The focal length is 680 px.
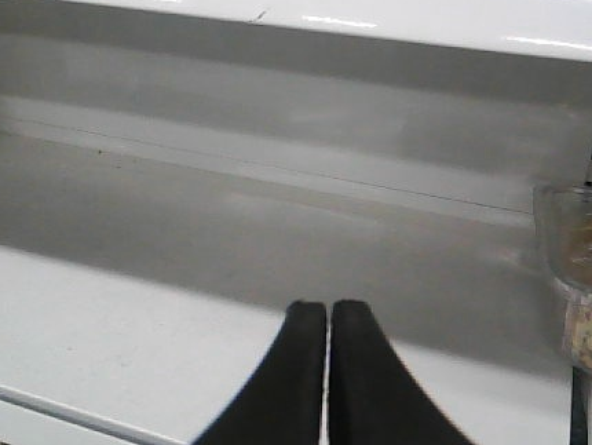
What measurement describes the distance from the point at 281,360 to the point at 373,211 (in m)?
0.58

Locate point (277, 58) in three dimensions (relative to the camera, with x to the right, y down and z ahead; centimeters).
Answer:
(-1.9, -16.0, 65.8)

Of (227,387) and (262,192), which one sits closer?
(227,387)

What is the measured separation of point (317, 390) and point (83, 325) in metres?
0.47

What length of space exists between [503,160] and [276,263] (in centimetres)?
22.9

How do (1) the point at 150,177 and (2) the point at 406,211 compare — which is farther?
(1) the point at 150,177

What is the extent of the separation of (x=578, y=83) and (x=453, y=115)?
0.363 feet

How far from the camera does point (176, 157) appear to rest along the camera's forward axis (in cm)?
76.3

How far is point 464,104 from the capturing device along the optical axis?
23.92 inches

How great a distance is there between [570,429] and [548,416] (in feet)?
0.05

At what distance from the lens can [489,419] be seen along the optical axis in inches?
17.46

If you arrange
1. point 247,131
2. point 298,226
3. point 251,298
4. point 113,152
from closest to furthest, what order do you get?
point 251,298, point 298,226, point 247,131, point 113,152

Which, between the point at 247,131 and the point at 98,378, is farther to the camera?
the point at 247,131

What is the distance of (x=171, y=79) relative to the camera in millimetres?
719

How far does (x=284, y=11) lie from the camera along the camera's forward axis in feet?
0.83

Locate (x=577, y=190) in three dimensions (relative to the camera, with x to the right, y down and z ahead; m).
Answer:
(0.221, -0.025, 0.528)

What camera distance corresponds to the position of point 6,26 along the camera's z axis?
777 mm

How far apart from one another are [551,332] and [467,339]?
67mm

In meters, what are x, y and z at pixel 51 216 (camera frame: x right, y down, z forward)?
(-0.237, -0.006, 0.678)

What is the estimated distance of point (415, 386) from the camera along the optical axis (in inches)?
3.54

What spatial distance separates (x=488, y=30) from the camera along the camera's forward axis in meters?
0.23

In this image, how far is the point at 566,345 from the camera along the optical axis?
46.0 centimetres

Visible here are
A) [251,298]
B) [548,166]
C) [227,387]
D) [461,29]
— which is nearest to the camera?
[461,29]
